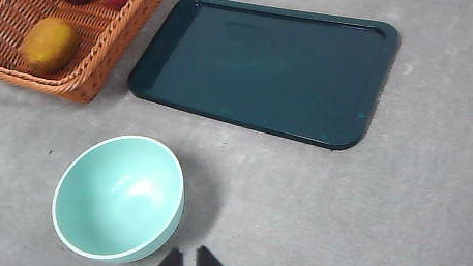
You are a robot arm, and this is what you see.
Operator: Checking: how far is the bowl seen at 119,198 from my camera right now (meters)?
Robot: I'd say 0.464 m.
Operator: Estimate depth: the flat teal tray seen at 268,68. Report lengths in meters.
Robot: Looks like 0.507 m.
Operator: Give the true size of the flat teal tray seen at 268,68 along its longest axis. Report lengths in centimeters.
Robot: Around 27.0 cm, longest side.
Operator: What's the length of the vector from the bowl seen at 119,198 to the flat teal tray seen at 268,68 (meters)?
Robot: About 0.212 m, straight-line.
